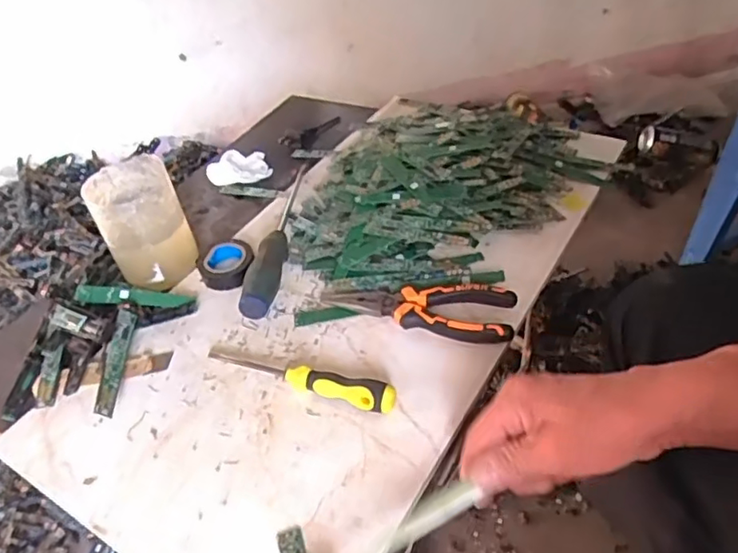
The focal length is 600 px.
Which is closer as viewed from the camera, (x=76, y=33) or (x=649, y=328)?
(x=649, y=328)

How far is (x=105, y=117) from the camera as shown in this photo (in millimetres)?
1286

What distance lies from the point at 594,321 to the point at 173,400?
2.198 ft

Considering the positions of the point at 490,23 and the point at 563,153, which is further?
the point at 490,23

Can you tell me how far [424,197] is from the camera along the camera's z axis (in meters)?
0.56

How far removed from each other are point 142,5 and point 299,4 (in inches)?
11.77

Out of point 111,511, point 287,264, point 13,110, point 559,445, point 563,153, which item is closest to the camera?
point 559,445

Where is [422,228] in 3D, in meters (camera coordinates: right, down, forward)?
(0.048, -0.043, 0.539)

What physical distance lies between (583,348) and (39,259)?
1.01 metres

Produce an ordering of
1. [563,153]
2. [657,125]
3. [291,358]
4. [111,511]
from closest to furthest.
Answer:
[111,511] → [291,358] → [563,153] → [657,125]

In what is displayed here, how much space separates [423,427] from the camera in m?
0.42

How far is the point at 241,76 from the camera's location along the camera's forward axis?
49.92 inches

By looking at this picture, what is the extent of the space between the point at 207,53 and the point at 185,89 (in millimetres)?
95

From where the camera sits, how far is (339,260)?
540 mm

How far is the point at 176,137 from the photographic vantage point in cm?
132.3

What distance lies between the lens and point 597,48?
3.935 ft

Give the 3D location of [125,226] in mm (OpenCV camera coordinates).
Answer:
(-204, -42, 505)

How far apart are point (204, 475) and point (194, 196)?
34.7 cm

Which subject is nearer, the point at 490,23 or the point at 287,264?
the point at 287,264

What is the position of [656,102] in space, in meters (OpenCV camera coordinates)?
(0.561, -0.339, 1.170)

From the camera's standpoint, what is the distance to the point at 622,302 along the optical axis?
0.42 metres

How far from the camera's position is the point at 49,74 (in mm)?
1221

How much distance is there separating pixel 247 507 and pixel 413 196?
0.30m
